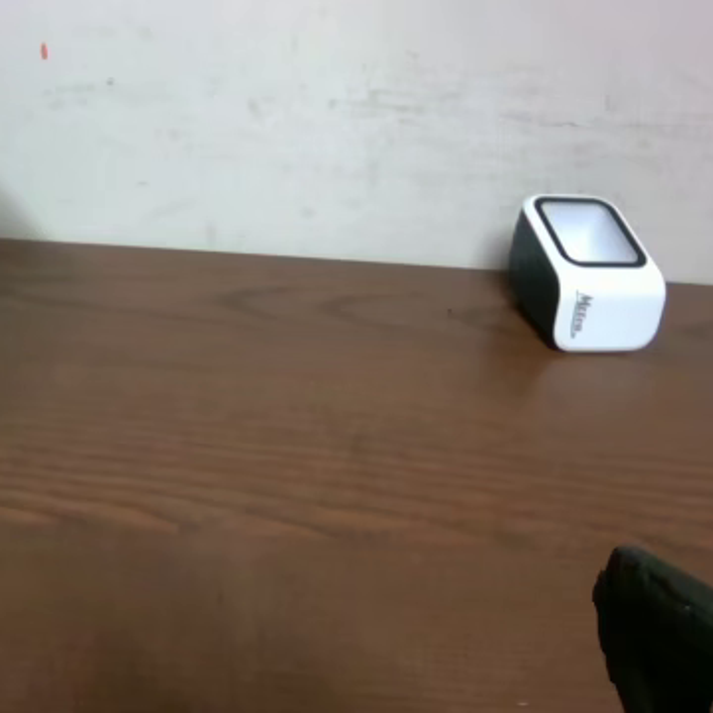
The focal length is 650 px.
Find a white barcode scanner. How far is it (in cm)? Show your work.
Position in the image: (587, 280)
Edge pixels: (509, 274), (660, 274)
Size in pixels = 660 − 509 = 151 px
True size ≈ 11.4 cm
Distance = focal length × true size ÷ size in pixels = 650 × 11.4 ÷ 151 = 49.1 cm
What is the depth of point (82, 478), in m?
0.343
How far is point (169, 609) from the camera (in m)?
0.280
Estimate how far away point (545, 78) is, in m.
0.535
